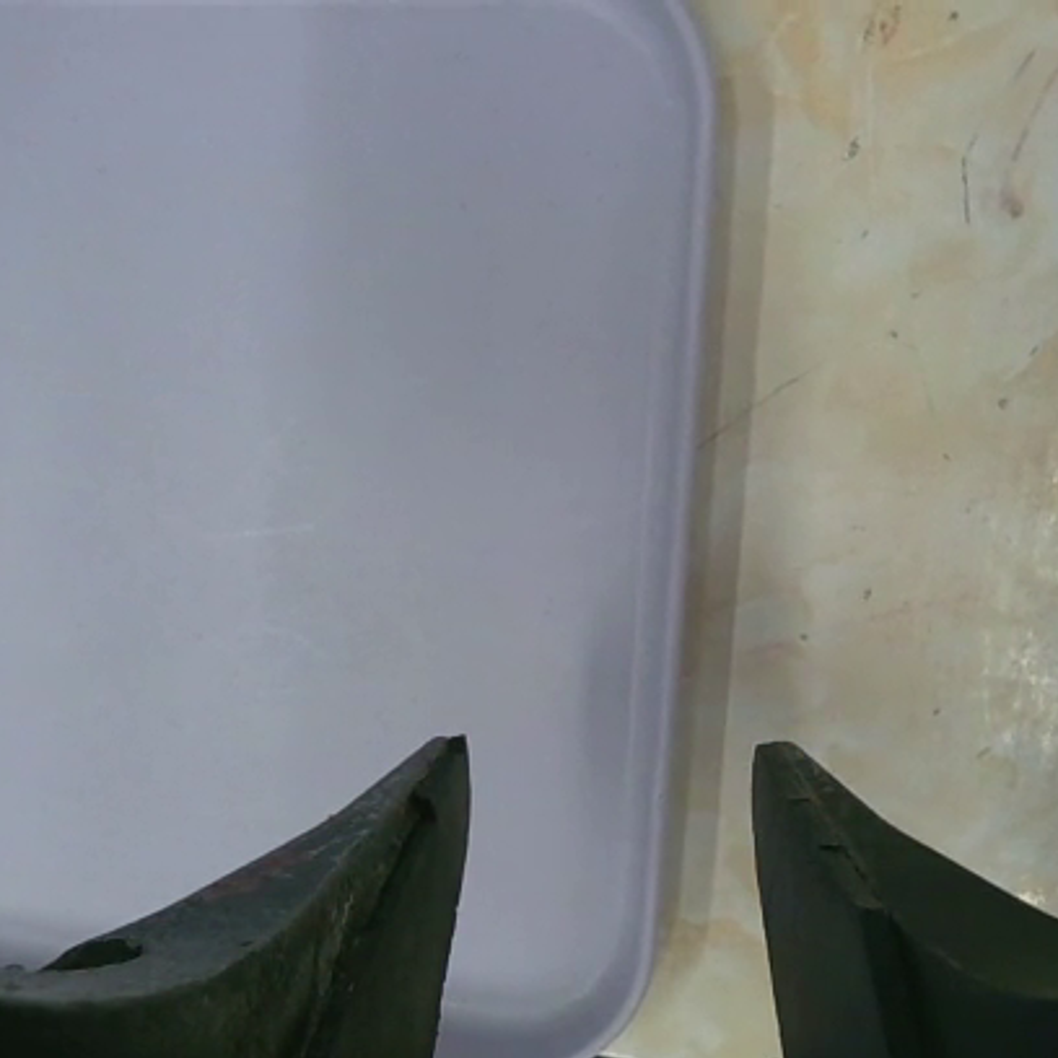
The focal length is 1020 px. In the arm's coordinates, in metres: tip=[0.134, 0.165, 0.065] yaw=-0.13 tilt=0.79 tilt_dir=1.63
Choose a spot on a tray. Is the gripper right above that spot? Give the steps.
Tray: pixel (255, 338)
Spot straight below the gripper: (666, 706)
Offset right in the picture: about -0.085 m
Offset up in the picture: about 0.073 m
Picture right, in the arm's axes = (cos(yaw), sin(yaw)) = (cos(-0.13), sin(-0.13)) = (0.992, -0.130)
Picture up, in the arm's axes = (-sin(yaw), cos(yaw)) = (0.130, 0.992)
Move = offset right * picture right + offset up * picture up = -0.085 * (0.992, -0.130) + 0.073 * (0.130, 0.992) = (-0.075, 0.083) m
Target = tip + move = (0.134, 0.165) + (-0.075, 0.083) = (0.059, 0.248) m
Length of the move = sqrt((-0.075)^2 + 0.083^2) = 0.112 m
Lined up (within 0.02 m)? 0.112 >= 0.02, so no
